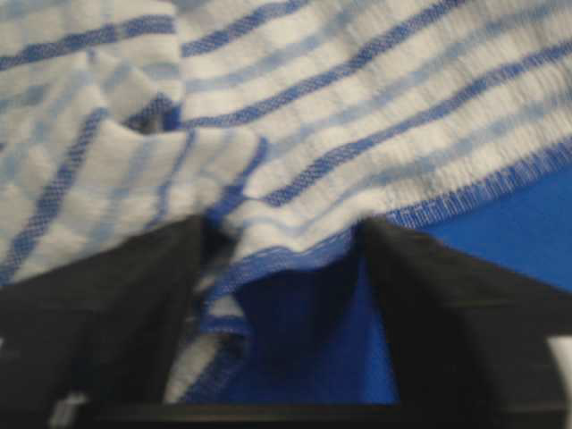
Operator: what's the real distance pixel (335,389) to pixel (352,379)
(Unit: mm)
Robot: 5 millimetres
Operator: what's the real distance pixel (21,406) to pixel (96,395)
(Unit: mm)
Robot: 13 millimetres
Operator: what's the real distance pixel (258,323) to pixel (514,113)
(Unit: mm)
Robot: 97 millimetres
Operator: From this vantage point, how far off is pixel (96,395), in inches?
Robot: 3.7 inches
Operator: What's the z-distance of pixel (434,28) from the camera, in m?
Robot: 0.170 metres
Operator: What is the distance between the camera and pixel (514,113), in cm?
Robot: 16.7 centimetres
